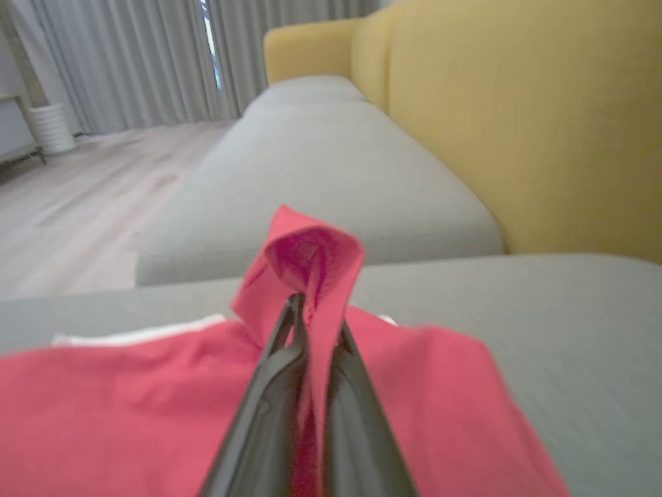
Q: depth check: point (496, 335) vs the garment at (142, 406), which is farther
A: point (496, 335)
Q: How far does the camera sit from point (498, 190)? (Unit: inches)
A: 21.9 inches
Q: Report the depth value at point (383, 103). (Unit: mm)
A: 1457 millimeters
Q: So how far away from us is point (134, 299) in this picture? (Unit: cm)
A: 31.2 centimeters
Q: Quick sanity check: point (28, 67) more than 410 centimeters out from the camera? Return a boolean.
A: false
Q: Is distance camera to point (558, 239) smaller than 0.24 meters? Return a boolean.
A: false
